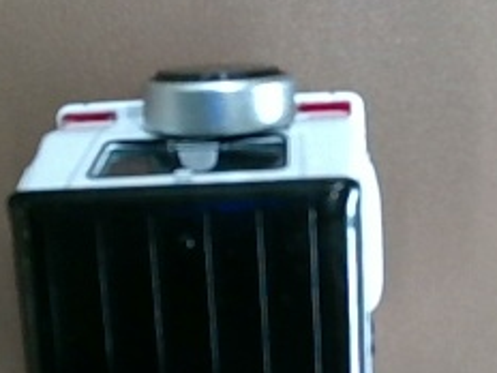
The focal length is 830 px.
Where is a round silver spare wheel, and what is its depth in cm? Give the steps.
Location: (219, 99)
Edges: (144, 107), (294, 103)
Apparent size = √((294 - 144)² + (107 - 103)²) = 150 px
Actual size ≈ 2.1 cm
Distance from the camera = focal length · actual size / apparent size = 830 · 2.1 / 150 = 11.6 cm
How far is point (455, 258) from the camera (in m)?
0.166
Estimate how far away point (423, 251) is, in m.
0.165
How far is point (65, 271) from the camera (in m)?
0.104
